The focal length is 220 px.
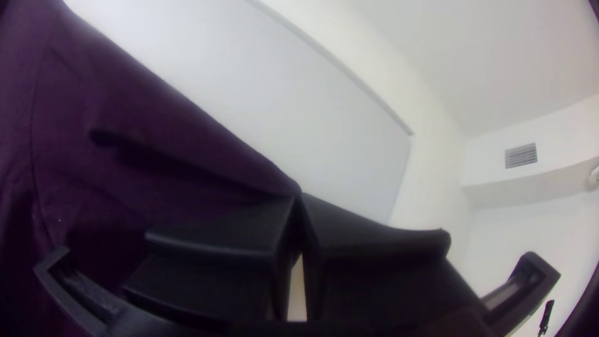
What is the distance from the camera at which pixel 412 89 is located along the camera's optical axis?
2.810 feet

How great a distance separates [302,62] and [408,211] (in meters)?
0.629

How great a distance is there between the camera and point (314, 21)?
674 millimetres

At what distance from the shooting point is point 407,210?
68.2 centimetres

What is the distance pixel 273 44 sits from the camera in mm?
561

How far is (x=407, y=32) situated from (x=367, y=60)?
317mm

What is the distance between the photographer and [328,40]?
26.74 inches

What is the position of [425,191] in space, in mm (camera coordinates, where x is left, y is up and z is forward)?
(-516, -200, 756)

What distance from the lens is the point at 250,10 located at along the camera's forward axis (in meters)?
0.552

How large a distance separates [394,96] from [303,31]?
1.403 ft

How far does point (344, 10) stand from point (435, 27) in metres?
0.423

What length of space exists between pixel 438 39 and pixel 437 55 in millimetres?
89

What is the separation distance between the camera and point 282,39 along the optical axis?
0.580 meters

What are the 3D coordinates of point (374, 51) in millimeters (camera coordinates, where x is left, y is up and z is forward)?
(-304, 376, 788)

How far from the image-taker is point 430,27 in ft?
2.366

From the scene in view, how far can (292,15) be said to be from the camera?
636 mm

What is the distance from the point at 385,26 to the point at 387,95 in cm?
38.8

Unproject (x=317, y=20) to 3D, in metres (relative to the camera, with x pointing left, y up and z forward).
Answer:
(-0.062, 0.444, 0.683)
